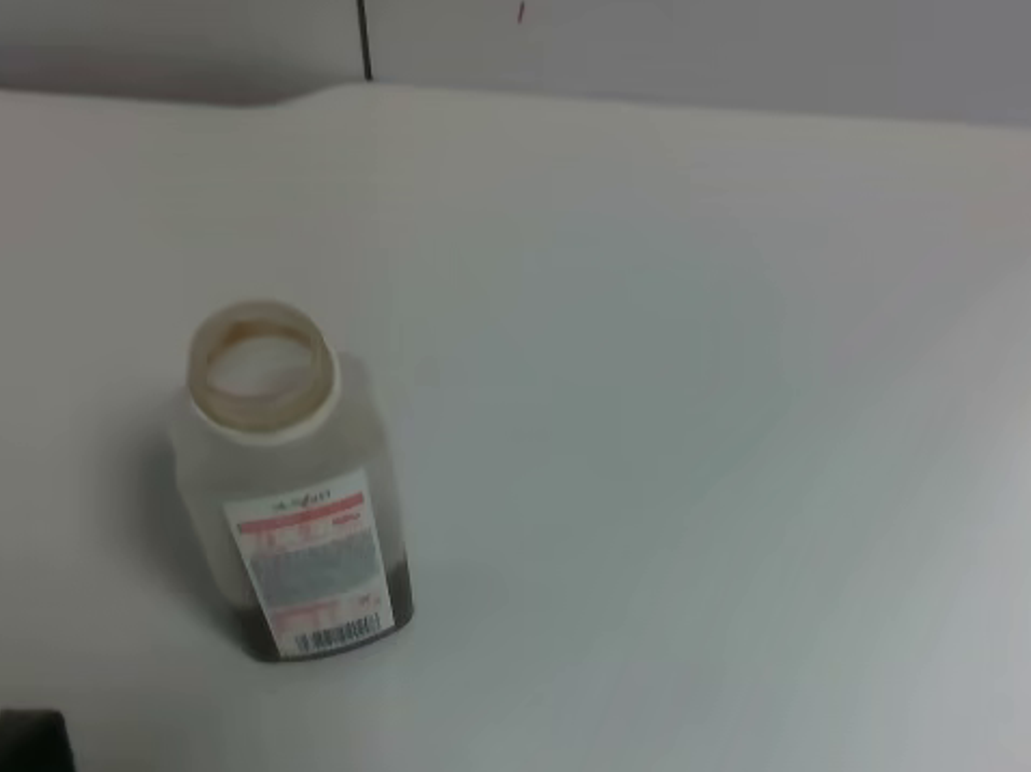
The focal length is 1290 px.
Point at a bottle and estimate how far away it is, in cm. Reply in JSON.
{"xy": [281, 451], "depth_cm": 35.2}
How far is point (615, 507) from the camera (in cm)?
50.1
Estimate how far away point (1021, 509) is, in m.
0.51
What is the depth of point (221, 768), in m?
0.44
